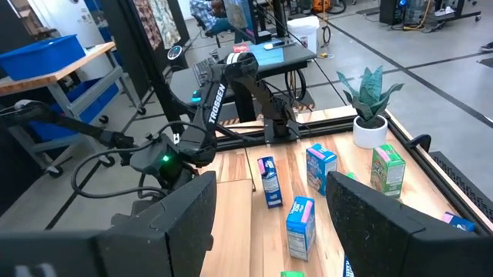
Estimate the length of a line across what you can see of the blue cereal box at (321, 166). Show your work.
Real size ≈ 13.7 cm
Endpoints: (321, 145), (321, 194)
Size in the image = 194 − 145 = 49 px
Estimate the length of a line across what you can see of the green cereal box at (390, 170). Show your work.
Real size ≈ 7.9 cm
Endpoints: (371, 169), (403, 172)
Size in the image = √((403 − 371)² + (172 − 169)²) = 32 px
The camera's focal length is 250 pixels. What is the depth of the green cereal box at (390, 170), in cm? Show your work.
Distance from the camera = focal length × real size ÷ size in the image = 250 × 7.9 ÷ 32 = 61.7 cm
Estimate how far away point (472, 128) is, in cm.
214.9
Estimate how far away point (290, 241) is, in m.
0.525
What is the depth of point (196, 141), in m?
0.510
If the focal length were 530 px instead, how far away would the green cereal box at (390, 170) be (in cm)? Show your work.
Distance from the camera = focal length × real size ÷ size in the image = 530 × 7.9 ÷ 32 = 130.8 cm
